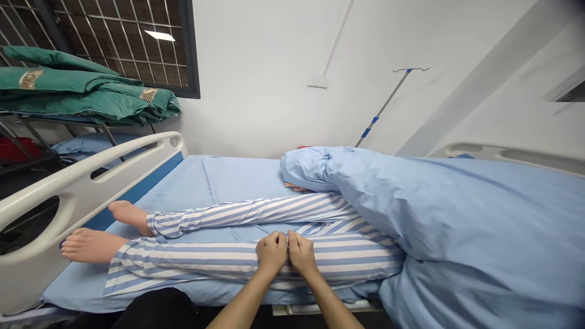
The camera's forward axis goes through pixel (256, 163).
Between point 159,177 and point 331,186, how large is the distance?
0.839 m

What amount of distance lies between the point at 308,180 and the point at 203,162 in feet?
2.207

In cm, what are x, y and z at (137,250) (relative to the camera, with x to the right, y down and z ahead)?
(-30.1, 29.1, 35.9)

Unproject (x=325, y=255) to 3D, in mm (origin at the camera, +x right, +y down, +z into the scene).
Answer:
(187, 324, 382)

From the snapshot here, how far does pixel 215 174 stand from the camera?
2.698 feet

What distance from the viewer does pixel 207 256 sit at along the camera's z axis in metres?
0.357

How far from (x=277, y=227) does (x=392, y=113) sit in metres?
1.466

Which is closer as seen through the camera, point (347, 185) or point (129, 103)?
point (347, 185)

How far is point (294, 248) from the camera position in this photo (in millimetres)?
326

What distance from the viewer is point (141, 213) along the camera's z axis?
0.442 m

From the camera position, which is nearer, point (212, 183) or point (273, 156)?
point (212, 183)

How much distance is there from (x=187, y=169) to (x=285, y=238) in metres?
0.730

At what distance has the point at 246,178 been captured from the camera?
2.646ft

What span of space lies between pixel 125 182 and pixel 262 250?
661 mm

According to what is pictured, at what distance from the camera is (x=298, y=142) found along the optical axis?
1348 mm

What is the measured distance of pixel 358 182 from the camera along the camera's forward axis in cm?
45.2

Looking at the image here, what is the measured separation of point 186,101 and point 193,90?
13.3 centimetres

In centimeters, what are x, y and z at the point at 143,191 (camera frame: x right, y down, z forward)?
(-50.0, 16.3, 62.6)

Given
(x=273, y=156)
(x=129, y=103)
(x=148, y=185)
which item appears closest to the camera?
(x=148, y=185)

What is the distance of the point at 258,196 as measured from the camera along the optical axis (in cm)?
66.6

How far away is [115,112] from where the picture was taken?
744 millimetres

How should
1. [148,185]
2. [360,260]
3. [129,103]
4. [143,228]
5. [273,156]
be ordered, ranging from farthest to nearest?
[273,156] → [129,103] → [148,185] → [143,228] → [360,260]
